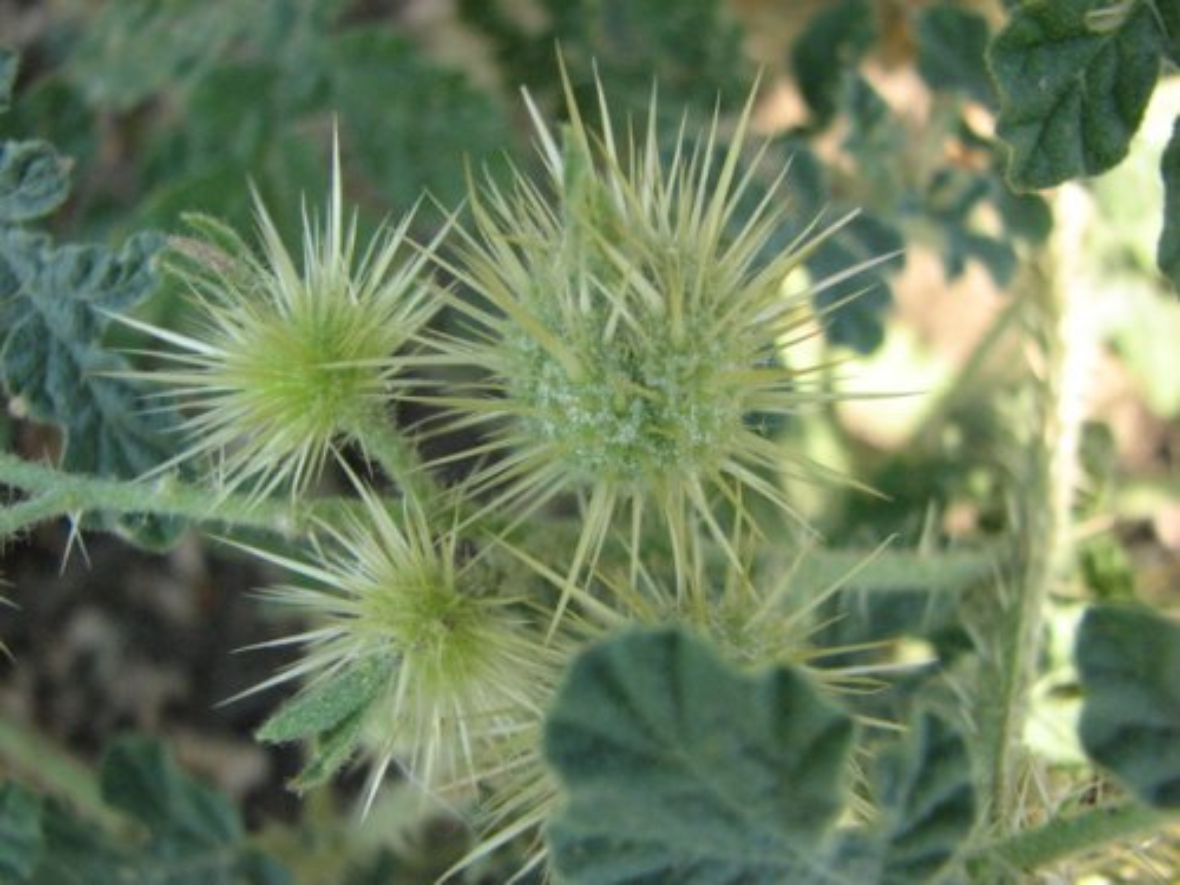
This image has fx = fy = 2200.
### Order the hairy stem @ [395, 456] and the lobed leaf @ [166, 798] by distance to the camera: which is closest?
the hairy stem

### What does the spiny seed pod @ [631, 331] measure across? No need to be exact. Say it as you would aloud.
three centimetres

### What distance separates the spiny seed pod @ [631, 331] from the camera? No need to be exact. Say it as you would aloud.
thirteen centimetres

